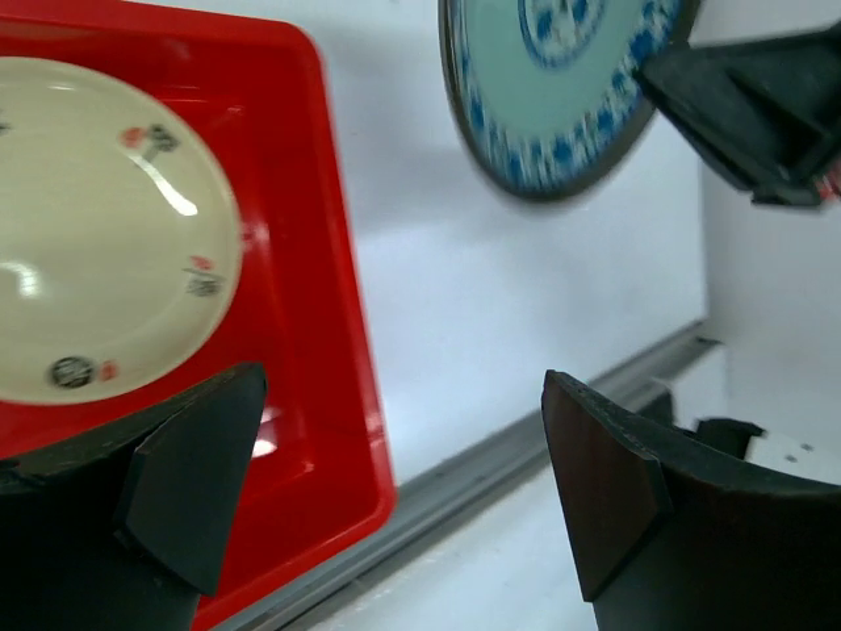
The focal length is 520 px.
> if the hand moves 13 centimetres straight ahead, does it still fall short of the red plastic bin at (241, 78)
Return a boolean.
True
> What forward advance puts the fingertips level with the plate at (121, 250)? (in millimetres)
106 millimetres
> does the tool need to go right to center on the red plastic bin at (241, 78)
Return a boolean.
False
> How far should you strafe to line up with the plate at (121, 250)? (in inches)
6 inches left
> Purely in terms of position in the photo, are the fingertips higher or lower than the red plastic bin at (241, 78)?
Lower
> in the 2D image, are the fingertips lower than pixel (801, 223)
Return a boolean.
True
